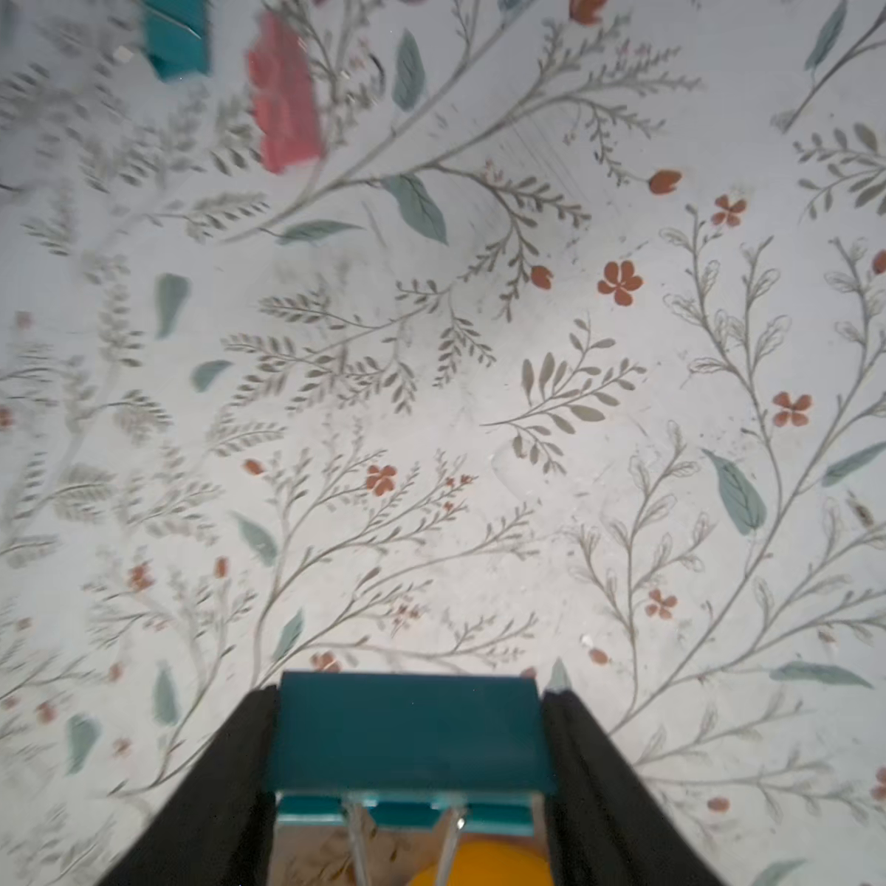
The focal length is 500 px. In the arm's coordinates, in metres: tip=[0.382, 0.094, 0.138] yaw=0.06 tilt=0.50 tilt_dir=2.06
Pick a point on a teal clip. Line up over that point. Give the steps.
Teal clip: pixel (407, 740)
Spot straight below the gripper: (419, 717)
Error right in the picture ≈ 0.000 m
Error up in the picture ≈ 0.002 m
Picture right, in the arm's axes = (cos(yaw), sin(yaw)) = (cos(0.06), sin(0.06)) = (0.998, 0.060)
Picture up, in the arm's axes = (-sin(yaw), cos(yaw)) = (-0.060, 0.998)
Move = error right × picture right + error up × picture up = 0.000 × (0.998, 0.060) + 0.002 × (-0.060, 0.998) = (0.000, 0.002) m
Goal = tip + move = (0.382, 0.094) + (0.000, 0.002) = (0.382, 0.096) m
Distance to move = √(0.000² + 0.002²) = 0.002 m
Already lined up (within 0.02 m)? 0.002 < 0.02, so yes
